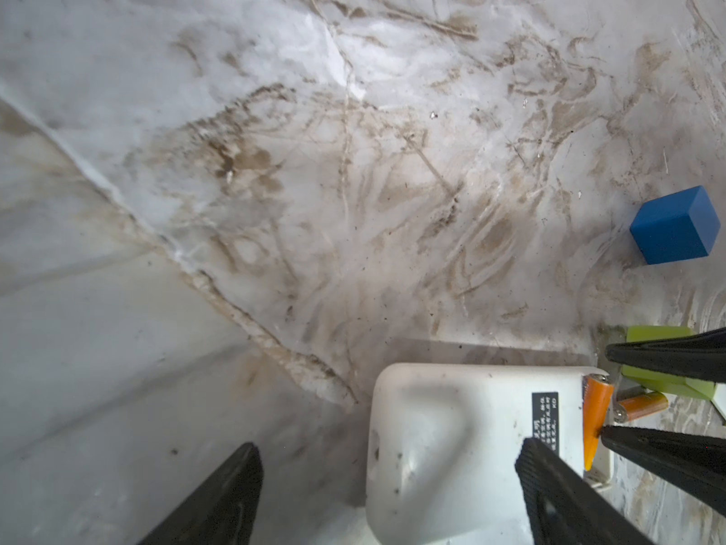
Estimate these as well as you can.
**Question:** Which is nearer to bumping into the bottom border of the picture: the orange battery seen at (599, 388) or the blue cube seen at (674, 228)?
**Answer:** the orange battery

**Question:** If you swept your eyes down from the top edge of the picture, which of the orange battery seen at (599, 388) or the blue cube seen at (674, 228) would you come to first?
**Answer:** the blue cube

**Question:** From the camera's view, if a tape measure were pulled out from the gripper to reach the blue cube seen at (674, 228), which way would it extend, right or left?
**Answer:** right

